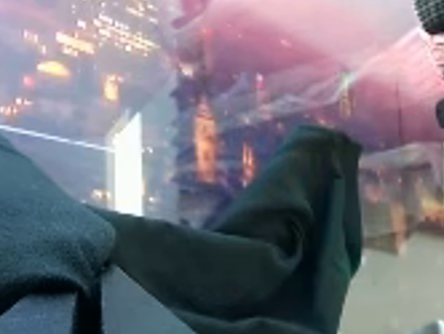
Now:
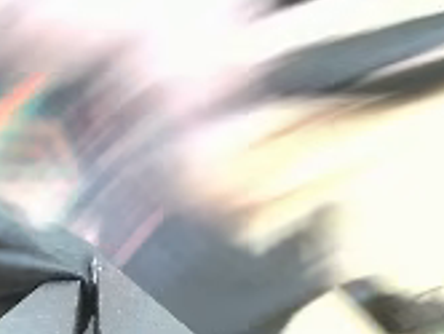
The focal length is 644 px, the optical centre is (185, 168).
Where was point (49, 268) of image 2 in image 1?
moved
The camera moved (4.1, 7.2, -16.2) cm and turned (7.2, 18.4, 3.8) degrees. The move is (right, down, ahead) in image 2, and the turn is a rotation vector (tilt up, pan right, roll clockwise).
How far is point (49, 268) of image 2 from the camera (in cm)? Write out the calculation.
In image 1: it moved, so can't triangulate
Depth ≈ 13.7 cm
